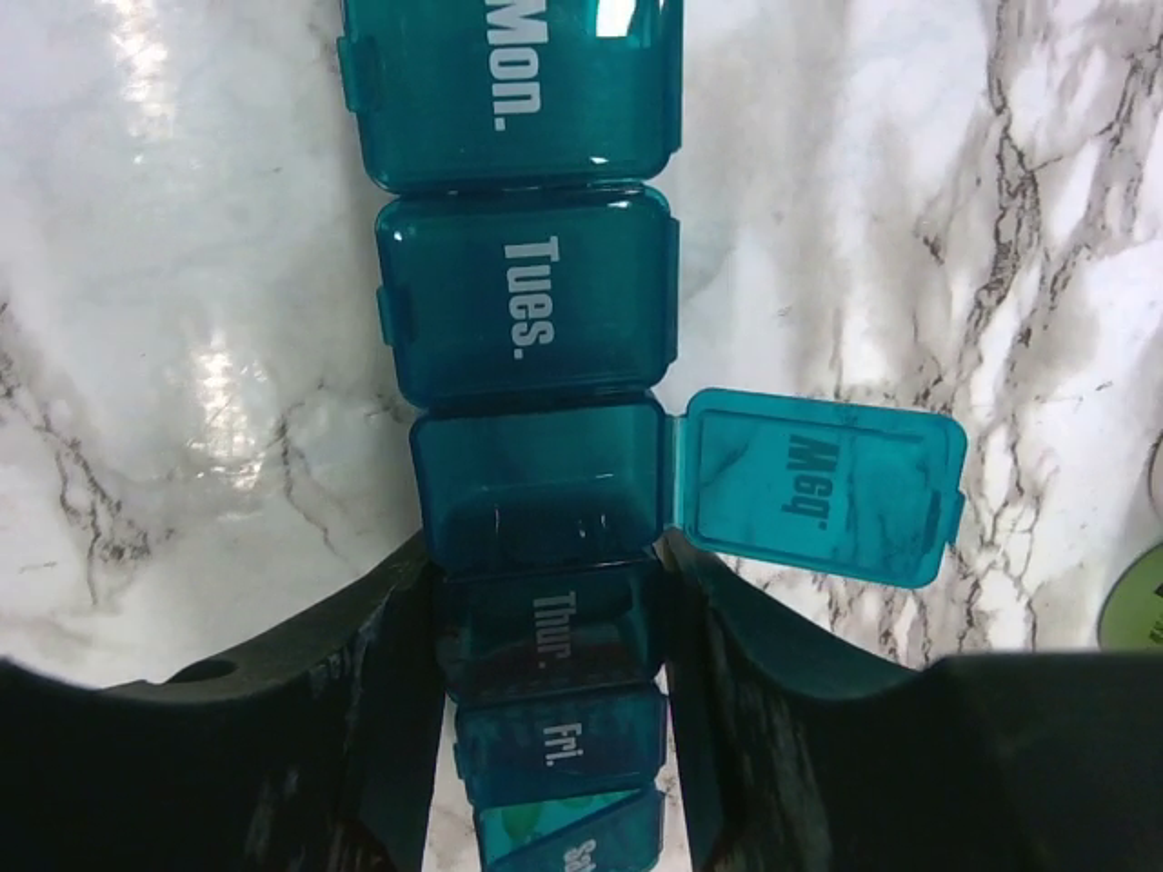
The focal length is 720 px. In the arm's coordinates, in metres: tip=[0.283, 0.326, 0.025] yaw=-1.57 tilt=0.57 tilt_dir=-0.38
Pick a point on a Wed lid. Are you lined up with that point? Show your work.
Wed lid: at (818, 480)
Where the gripper would land: (557, 534)
Offset right in the image ≈ 0.029 m
Offset up in the image ≈ 0.029 m
Image right, in the arm's axes = (cos(yaw), sin(yaw)) = (cos(-1.57), sin(-1.57)) = (0.001, -1.000)
Image up, in the arm's axes = (-sin(yaw), cos(yaw)) = (1.000, 0.001)
Move = offset right × image right + offset up × image up = 0.029 × (0.001, -1.000) + 0.029 × (1.000, 0.001) = (0.029, -0.029) m
Goal = tip + move = (0.283, 0.326) + (0.029, -0.029) = (0.312, 0.297) m
Distance to move = √(0.029² + (-0.029)²) = 0.041 m
Lined up (within 0.02 m)? 0.041 ≥ 0.02, so no
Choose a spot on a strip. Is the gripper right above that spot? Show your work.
Strip: at (529, 327)
Where the gripper would land: (557, 534)
Offset right in the image ≈ -0.010 m
Offset up in the image ≈ 0.051 m
Image right, in the arm's axes = (cos(yaw), sin(yaw)) = (cos(-1.57), sin(-1.57)) = (0.001, -1.000)
Image up, in the arm's axes = (-sin(yaw), cos(yaw)) = (1.000, 0.001)
Move = offset right × image right + offset up × image up = -0.010 × (0.001, -1.000) + 0.051 × (1.000, 0.001) = (0.051, 0.010) m
Goal = tip + move = (0.283, 0.326) + (0.051, 0.010) = (0.334, 0.336) m
Distance to move = √(0.051² + 0.010²) = 0.052 m
Lined up (within 0.02 m)? 0.052 ≥ 0.02, so no
